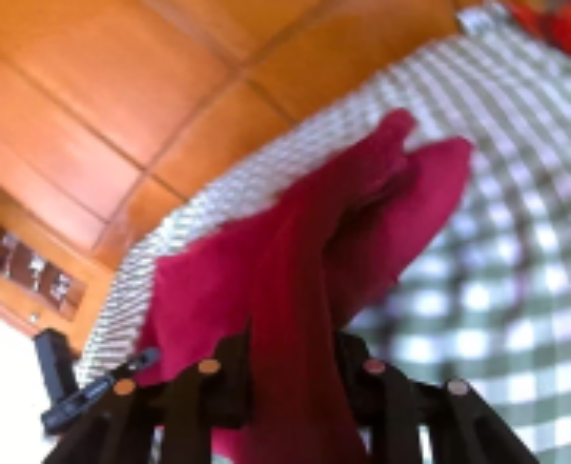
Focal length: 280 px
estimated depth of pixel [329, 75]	45.6 cm
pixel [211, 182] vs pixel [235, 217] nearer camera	Pixel [235, 217]
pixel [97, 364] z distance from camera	59.4 cm
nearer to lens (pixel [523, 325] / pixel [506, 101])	Pixel [523, 325]
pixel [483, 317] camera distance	13.3 cm
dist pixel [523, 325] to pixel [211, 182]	70.1 cm
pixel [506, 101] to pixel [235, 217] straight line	40.1 cm
